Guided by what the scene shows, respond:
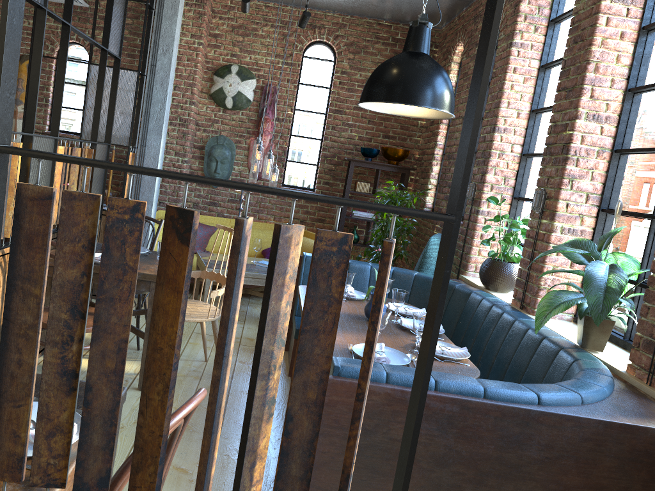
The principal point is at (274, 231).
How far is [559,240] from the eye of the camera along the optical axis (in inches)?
129

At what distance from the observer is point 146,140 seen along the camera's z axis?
525 cm

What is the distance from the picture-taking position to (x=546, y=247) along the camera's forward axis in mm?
3303

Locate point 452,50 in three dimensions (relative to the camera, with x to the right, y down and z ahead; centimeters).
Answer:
(187, -190, 593)

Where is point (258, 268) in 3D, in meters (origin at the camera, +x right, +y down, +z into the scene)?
(-0.15, 0.34, 5.18)

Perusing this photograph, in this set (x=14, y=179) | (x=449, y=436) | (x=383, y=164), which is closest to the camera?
(x=449, y=436)

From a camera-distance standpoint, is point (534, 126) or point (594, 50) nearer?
point (594, 50)

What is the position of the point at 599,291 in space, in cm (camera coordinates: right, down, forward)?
(142, 27, 246)

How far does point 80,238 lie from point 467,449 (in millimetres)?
1592

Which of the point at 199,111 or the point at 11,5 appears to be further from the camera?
the point at 199,111

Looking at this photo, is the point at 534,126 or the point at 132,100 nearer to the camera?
the point at 534,126

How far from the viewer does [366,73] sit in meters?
6.65

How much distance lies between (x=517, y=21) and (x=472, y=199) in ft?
4.60

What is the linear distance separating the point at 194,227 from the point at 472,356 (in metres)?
3.06

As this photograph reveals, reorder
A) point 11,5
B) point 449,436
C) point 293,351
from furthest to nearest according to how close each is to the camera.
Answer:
1. point 293,351
2. point 449,436
3. point 11,5

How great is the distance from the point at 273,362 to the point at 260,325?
72mm

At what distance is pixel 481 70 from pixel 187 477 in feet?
7.59

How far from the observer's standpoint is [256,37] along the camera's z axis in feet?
21.7

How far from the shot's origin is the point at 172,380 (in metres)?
0.91

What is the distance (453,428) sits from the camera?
1.91 metres

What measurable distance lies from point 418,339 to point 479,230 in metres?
2.04

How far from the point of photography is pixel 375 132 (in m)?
6.72

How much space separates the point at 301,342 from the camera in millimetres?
908
